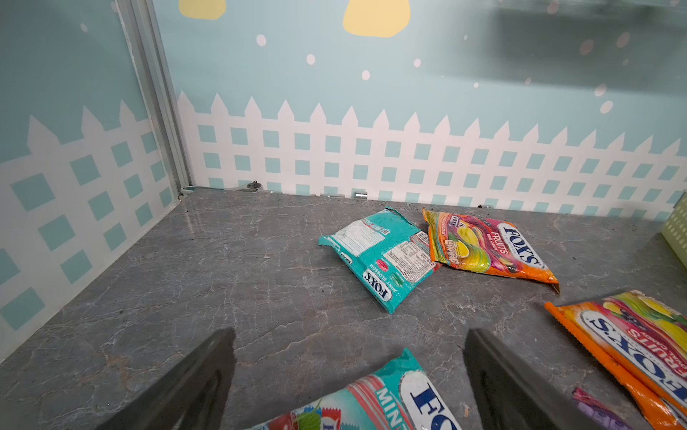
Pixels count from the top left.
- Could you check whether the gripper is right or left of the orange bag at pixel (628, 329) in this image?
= left
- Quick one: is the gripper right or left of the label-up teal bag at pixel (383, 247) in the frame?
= left
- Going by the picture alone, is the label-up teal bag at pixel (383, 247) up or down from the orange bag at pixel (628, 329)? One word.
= up
